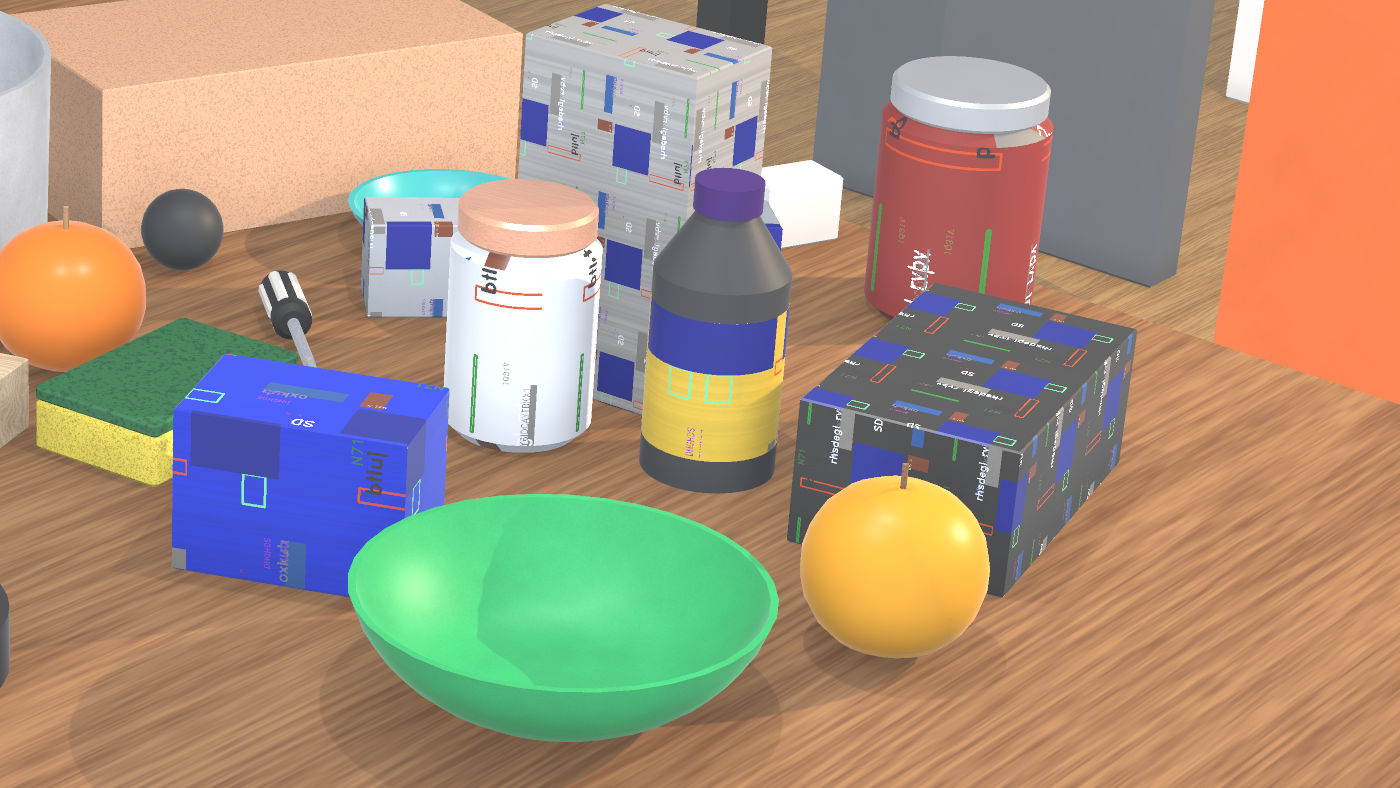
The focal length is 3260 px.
- Judge whether the ball seen at (x=182, y=229) lies more than 2.9 m away from the camera.
A. No
B. Yes
- A. No
- Estimate how far from the lens the jar seen at (x=522, y=315) is.
A. 0.7 m
B. 1.4 m
C. 5.4 m
D. 2.7 m
- B. 1.4 m
- Along the viewing direction, how far away is the bottle seen at (x=716, y=343)?
A. 1.4 m
B. 0.6 m
- A. 1.4 m
- which of the point at (x=790, y=518) and the point at (x=773, y=183) does the camera see from farther away
A. the point at (x=773, y=183)
B. the point at (x=790, y=518)
- A. the point at (x=773, y=183)
